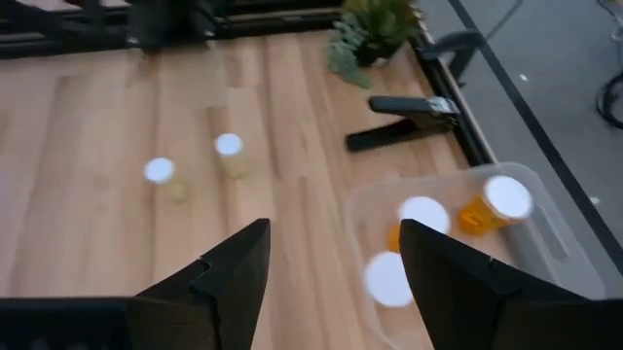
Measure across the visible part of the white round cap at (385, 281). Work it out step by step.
True size ~ 4.3 cm
Endpoints: (377, 254), (393, 306)
Size in pixels = sqrt((393 - 377)**2 + (306 - 254)**2) = 54 px
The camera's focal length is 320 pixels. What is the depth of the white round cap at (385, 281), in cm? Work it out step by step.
Depth = focal length * true size / size in pixels = 320 * 4.3 / 54 = 25.5 cm
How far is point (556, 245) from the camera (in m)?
0.29
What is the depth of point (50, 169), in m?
0.37
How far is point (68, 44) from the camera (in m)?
0.45
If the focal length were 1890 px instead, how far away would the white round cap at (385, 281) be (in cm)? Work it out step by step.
Depth = focal length * true size / size in pixels = 1890 * 4.3 / 54 = 150.5 cm
